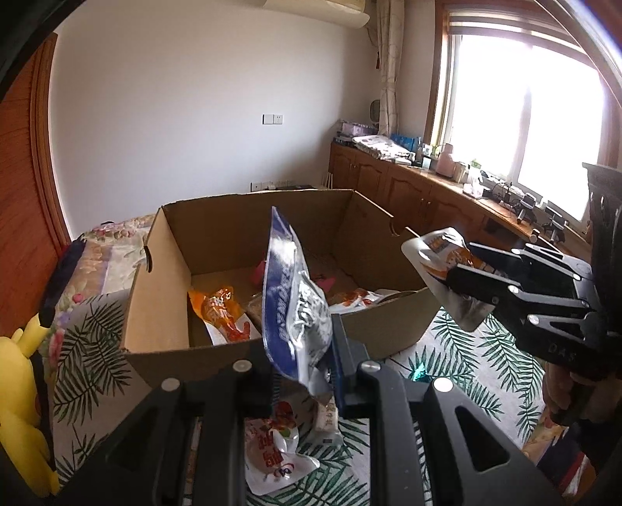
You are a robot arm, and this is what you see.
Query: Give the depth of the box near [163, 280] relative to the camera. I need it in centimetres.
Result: The camera is 22.4 cm from the box near [163, 280].
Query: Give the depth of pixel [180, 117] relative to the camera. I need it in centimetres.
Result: The camera is 137.8 cm from pixel [180, 117].
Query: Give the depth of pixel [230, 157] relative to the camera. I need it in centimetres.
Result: The camera is 176.5 cm from pixel [230, 157].
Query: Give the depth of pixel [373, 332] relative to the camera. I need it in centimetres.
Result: The camera is 19.5 cm from pixel [373, 332].
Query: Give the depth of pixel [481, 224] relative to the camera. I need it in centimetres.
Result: The camera is 101.7 cm from pixel [481, 224].
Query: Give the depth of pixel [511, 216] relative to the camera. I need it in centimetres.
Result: The camera is 95.2 cm from pixel [511, 216].
